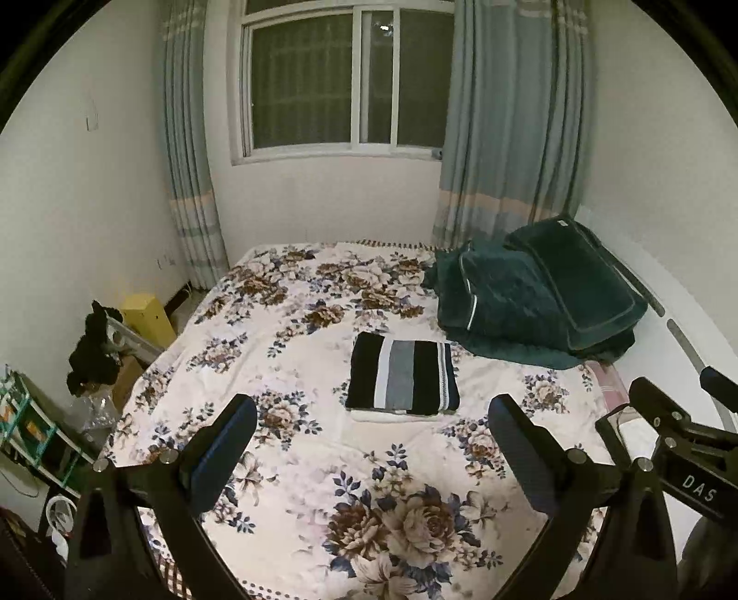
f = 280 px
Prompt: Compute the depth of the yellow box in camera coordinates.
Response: Depth: 1.31 m.

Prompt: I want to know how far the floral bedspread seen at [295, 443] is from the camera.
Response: 0.65 m.

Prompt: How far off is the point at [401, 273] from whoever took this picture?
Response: 1.28 m, roughly.

